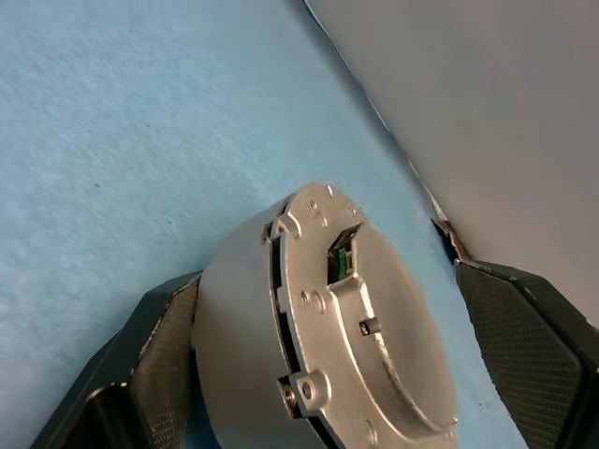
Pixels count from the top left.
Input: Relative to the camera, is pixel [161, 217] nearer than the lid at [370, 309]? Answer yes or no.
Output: No
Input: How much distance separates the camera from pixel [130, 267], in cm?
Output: Approx. 9.9 centimetres
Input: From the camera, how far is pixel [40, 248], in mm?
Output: Approx. 83 millimetres
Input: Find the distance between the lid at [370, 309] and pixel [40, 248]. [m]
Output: Approx. 0.078 metres
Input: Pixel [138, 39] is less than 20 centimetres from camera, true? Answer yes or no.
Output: Yes
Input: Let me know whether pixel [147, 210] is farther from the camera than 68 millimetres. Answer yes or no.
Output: Yes
